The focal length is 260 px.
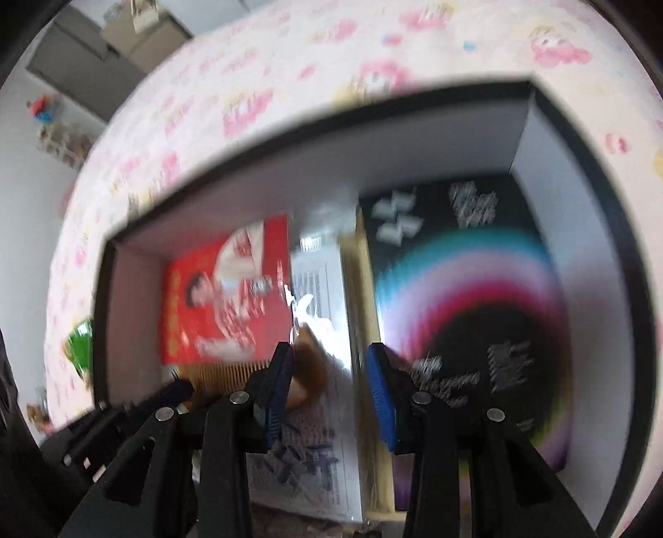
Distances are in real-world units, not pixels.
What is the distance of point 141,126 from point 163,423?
859 millimetres

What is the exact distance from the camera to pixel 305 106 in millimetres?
264

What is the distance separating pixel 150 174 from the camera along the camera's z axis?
367 millimetres

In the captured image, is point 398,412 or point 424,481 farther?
point 398,412

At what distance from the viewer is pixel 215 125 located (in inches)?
12.77

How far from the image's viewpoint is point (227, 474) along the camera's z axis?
5.0 cm

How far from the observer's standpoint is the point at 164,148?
0.38 metres

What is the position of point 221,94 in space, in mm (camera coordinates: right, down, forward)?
(-206, -359, 357)

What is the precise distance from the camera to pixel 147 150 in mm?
410

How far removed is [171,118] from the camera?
41.5 cm

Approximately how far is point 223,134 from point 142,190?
20.4 cm

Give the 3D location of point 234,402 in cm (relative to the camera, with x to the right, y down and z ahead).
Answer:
(-3.4, 4.3, 8.1)

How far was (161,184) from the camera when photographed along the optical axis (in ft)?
1.11

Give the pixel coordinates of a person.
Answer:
[223, 298]

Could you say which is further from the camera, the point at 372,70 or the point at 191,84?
the point at 191,84

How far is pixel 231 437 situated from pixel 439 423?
0.214ft

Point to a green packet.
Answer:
[78, 343]

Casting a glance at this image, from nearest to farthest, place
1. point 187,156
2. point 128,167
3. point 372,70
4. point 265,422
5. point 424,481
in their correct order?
point 424,481 < point 265,422 < point 372,70 < point 187,156 < point 128,167

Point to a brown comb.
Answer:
[223,374]
